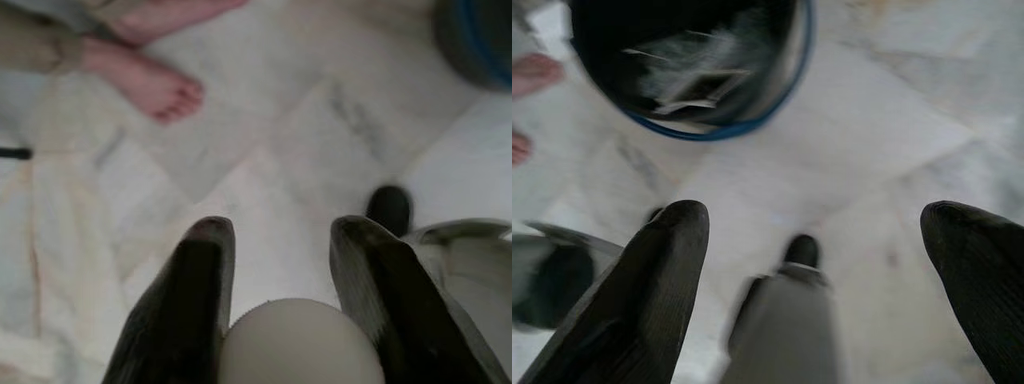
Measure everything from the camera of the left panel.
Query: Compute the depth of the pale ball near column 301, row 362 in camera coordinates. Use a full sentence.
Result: Looking through the camera, the pale ball near column 301, row 362 is about 0.060 m away.
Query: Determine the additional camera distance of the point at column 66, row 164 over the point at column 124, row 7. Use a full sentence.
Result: Measured from the camera, the point at column 66, row 164 sits behind the point at column 124, row 7 by 0.237 m.
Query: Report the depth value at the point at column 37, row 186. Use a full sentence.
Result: Seen from the camera, the point at column 37, row 186 lies at a depth of 0.799 m.
